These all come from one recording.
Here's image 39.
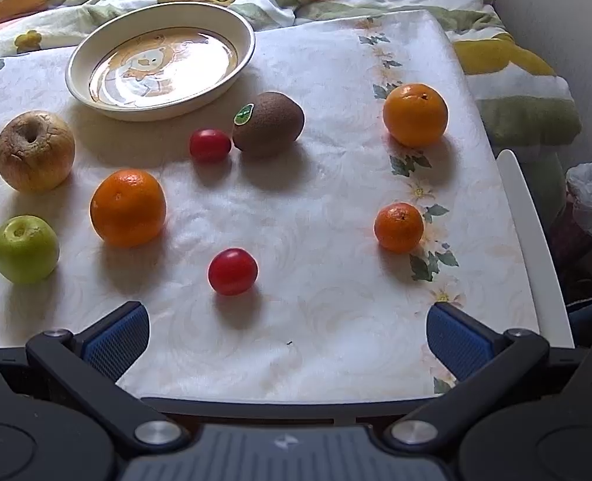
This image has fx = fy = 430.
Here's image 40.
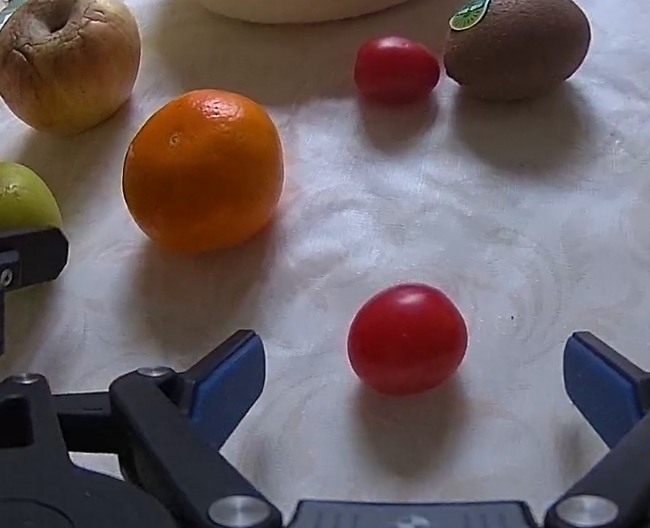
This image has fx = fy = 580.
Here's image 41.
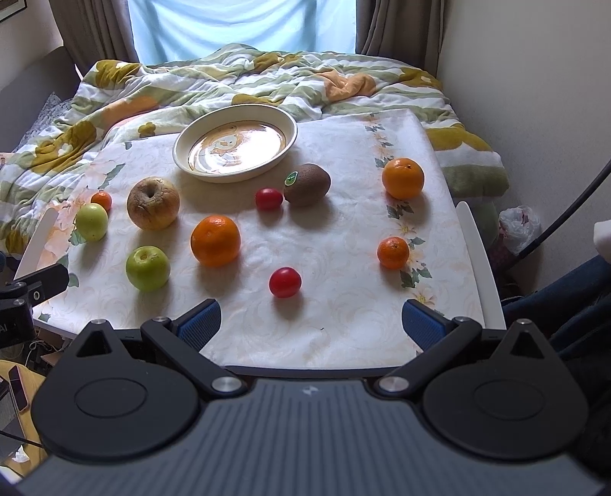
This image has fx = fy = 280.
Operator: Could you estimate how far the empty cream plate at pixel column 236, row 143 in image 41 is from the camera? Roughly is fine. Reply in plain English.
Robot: The empty cream plate at pixel column 236, row 143 in image 41 is at a depth of 434 mm.
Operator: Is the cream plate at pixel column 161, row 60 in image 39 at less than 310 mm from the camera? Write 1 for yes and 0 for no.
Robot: 0
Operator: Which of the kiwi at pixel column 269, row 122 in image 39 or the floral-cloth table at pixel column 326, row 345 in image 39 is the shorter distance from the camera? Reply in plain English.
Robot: Of the two, the kiwi at pixel column 269, row 122 in image 39 and the floral-cloth table at pixel column 326, row 345 in image 39, the one nearest the camera is the floral-cloth table.
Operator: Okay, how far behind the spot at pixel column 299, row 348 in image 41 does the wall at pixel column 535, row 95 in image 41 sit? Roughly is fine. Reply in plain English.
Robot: The extra depth of the wall at pixel column 535, row 95 in image 41 over the spot at pixel column 299, row 348 in image 41 is 302 mm.
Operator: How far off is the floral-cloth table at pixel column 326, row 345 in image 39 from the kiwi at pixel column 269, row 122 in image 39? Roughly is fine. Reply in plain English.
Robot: The kiwi at pixel column 269, row 122 in image 39 and the floral-cloth table at pixel column 326, row 345 in image 39 sit about 173 mm from each other.
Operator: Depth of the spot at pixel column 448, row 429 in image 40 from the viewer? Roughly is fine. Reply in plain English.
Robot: Relative to the camera, the spot at pixel column 448, row 429 in image 40 sits at a depth of 157 mm.
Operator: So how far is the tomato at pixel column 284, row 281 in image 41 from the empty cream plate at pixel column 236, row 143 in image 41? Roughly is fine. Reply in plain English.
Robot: A string stretched from the tomato at pixel column 284, row 281 in image 41 to the empty cream plate at pixel column 236, row 143 in image 41 would measure 268 mm.
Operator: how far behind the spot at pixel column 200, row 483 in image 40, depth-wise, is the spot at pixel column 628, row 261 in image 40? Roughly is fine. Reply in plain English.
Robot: Measured from the camera, the spot at pixel column 628, row 261 in image 40 sits behind the spot at pixel column 200, row 483 in image 40 by 106 mm.
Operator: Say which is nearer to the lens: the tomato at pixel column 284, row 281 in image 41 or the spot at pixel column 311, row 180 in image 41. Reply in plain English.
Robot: Of the tomato at pixel column 284, row 281 in image 41 and the spot at pixel column 311, row 180 in image 41, nearest the camera position is the tomato at pixel column 284, row 281 in image 41.
